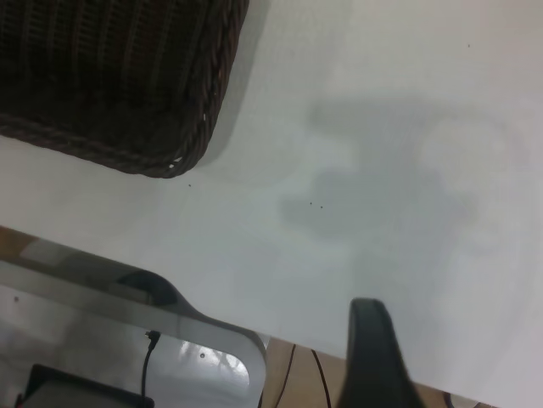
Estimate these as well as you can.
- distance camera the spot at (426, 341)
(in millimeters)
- 456mm
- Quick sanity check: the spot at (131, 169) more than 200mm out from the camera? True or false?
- True
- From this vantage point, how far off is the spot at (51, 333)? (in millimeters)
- 800mm
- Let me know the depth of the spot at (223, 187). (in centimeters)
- 44.4cm
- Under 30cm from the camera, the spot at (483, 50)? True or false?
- False
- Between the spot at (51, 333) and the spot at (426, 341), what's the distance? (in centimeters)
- 58.8cm
